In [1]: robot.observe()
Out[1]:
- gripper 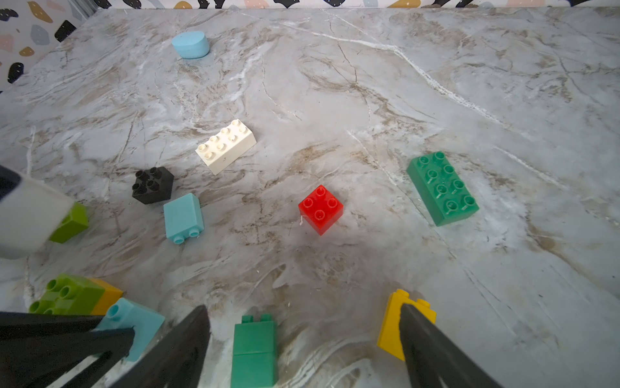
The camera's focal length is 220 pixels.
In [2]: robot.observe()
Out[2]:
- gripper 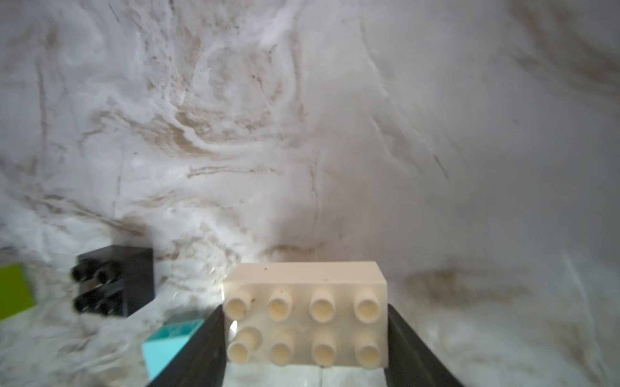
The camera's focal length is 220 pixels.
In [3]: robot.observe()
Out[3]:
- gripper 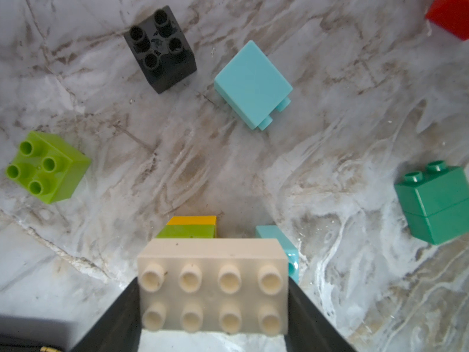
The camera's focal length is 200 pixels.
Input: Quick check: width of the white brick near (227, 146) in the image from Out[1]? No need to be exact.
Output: 36 millimeters.
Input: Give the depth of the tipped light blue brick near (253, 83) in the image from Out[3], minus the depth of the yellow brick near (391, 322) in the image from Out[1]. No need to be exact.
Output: -42 millimeters.
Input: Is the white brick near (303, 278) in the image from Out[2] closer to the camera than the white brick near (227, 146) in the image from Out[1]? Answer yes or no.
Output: Yes.
